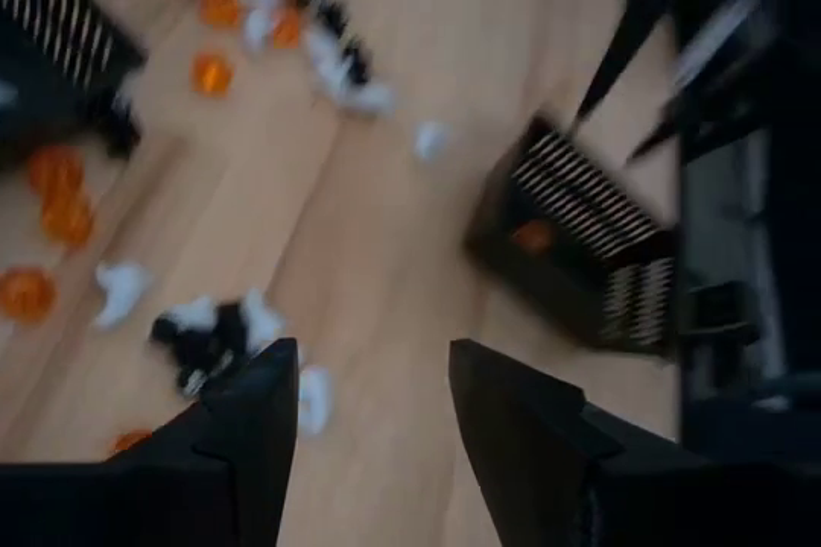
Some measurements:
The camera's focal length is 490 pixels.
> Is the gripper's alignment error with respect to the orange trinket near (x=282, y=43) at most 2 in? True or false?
false
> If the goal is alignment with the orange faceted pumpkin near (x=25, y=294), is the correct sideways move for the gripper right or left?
left
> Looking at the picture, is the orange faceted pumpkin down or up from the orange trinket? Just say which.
down
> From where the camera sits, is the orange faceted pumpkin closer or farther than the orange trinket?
closer
